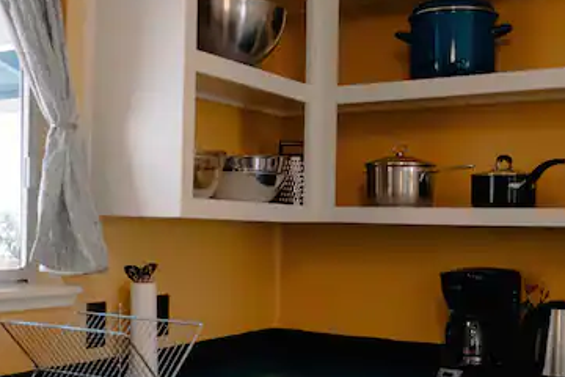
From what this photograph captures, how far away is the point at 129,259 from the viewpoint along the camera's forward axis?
248cm

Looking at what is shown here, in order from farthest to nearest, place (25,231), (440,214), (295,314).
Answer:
(295,314), (440,214), (25,231)

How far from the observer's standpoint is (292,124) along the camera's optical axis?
314 centimetres

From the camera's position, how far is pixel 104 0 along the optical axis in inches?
90.7

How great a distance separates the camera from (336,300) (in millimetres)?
3101

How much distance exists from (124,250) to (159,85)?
51 centimetres

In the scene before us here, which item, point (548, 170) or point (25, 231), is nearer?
point (25, 231)

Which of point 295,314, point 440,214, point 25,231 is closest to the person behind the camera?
point 25,231

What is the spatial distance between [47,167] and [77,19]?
0.44 meters

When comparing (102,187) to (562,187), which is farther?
(562,187)

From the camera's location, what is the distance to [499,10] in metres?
2.88

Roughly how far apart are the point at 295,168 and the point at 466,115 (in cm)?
59

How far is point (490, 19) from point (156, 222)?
112 centimetres

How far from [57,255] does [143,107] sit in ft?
1.39

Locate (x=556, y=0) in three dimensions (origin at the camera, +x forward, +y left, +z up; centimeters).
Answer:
(280, -80, 55)

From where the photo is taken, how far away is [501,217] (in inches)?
100

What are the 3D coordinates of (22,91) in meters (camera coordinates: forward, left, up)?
(2.25, 0.66, 0.24)

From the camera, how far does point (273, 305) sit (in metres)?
3.20

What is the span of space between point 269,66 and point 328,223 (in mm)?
571

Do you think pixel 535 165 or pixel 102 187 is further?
pixel 535 165

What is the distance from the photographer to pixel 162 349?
2.53 metres

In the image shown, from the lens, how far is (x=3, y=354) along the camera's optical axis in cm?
206

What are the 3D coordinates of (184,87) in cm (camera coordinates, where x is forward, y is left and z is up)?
(217, 24, 24)
